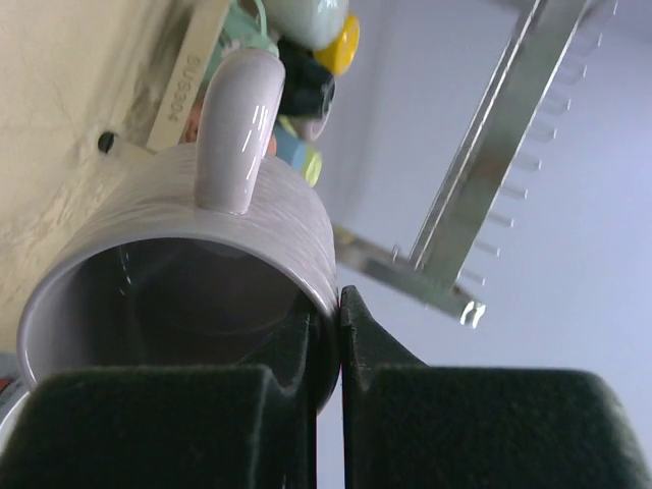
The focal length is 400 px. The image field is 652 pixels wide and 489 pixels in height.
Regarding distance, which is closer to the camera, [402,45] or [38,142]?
[38,142]

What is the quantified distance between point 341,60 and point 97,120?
13.22 inches

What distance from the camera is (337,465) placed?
25.84 inches

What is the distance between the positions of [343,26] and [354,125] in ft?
0.731

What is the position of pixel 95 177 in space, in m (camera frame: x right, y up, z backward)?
(-0.243, 0.074, -0.405)

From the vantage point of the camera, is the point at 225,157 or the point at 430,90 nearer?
the point at 225,157

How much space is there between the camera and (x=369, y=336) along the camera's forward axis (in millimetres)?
94

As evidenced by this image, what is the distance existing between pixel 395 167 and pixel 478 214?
0.399 metres

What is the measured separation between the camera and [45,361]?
0.380ft

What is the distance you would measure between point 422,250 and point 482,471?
0.354 m

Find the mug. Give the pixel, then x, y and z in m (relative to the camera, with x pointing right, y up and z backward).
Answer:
(194, 264), at (-0.057, -0.006, -0.164)

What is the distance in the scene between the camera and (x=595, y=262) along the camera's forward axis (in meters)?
0.686

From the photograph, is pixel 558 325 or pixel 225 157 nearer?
pixel 225 157

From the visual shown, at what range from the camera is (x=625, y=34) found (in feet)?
2.384

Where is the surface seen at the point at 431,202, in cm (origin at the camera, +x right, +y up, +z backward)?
(17.7, 8.6, -71.9)

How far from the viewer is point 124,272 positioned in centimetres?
15.2

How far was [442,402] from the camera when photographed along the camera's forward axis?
33 millimetres

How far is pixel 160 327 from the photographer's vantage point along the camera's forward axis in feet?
0.519
